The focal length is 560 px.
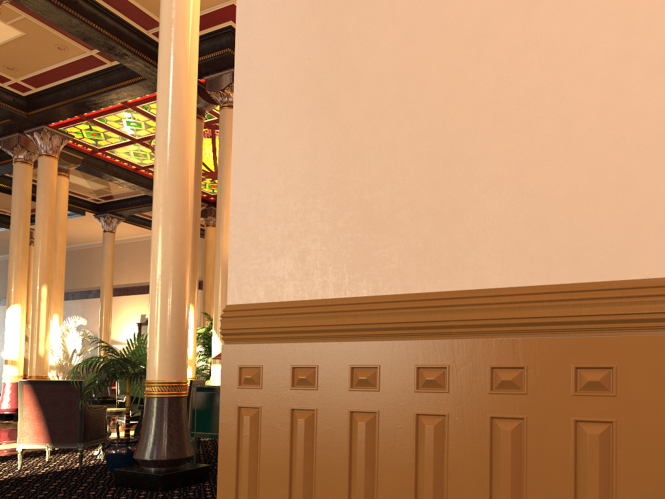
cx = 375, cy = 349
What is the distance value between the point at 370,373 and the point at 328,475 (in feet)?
1.67

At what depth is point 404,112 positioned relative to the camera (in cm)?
249

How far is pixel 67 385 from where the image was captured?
5.68 metres

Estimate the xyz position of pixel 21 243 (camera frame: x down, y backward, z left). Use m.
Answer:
(-2.22, -11.73, 7.42)

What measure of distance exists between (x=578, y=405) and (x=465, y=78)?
4.67ft

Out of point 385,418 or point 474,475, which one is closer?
point 474,475

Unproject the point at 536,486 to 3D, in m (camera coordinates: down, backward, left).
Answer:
(0.52, -2.15, -0.61)

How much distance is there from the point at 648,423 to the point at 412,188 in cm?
134

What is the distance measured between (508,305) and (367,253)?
698mm

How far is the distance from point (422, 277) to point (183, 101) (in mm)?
3840

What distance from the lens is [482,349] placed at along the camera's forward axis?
7.42 ft

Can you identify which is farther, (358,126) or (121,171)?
(121,171)

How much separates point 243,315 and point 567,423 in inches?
63.3

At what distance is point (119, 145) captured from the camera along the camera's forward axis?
12879 millimetres

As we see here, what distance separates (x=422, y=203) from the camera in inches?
95.5

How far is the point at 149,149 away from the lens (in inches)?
518

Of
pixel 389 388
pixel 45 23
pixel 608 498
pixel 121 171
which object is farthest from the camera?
pixel 121 171

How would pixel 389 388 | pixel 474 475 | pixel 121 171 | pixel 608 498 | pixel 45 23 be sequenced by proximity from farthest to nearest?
1. pixel 121 171
2. pixel 45 23
3. pixel 389 388
4. pixel 474 475
5. pixel 608 498

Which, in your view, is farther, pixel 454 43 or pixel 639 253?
pixel 454 43

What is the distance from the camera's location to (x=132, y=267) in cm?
2213

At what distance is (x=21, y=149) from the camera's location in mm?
11700

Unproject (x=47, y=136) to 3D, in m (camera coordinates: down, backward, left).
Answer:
(-4.27, -11.31, 6.67)

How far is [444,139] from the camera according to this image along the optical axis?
94.3 inches
